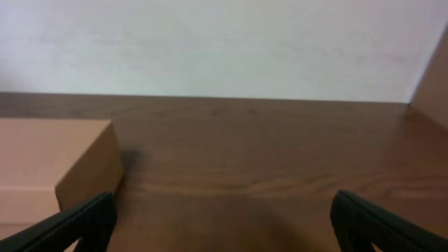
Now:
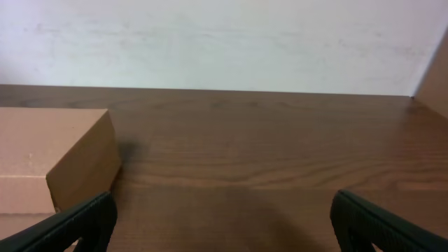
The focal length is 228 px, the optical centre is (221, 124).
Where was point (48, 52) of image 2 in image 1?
[51, 61]
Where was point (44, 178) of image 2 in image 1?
[53, 191]
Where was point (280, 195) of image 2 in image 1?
[278, 203]
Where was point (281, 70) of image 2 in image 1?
[279, 78]
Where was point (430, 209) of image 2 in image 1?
[423, 216]
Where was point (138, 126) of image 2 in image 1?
[139, 134]
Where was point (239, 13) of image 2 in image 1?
[238, 23]
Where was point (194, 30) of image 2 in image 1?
[195, 39]
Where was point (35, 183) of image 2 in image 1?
[44, 194]
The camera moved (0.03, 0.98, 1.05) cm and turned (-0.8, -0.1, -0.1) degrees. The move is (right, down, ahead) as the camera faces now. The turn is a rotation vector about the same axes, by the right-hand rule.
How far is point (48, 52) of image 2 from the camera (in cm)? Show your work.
In image 1: (51, 61)
Lens distortion: small
With the camera's turn undone = (51, 61) rotated by (0.8, 0.1, 0.1) degrees = (51, 57)
Parallax in y = 57 − 52 = 5 px, too small to triangulate
Estimated depth ≈ 56.2 cm
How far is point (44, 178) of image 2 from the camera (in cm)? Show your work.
In image 1: (53, 191)
Lens distortion: small
With the camera's turn undone = (53, 191) rotated by (0.8, 0.1, 0.1) degrees = (54, 187)
Parallax in x = 54 − 44 = 10 px
Pixels from centre = 54 − 221 = -167 px
Depth = (focal length × move right − pixels from centre × move ahead) / parallax = (228 × 0.03 − (-167) × 1.05) / 10 = (6.84 − (-175.35)) / 10 = 182.19 / 10 = 18.2 cm
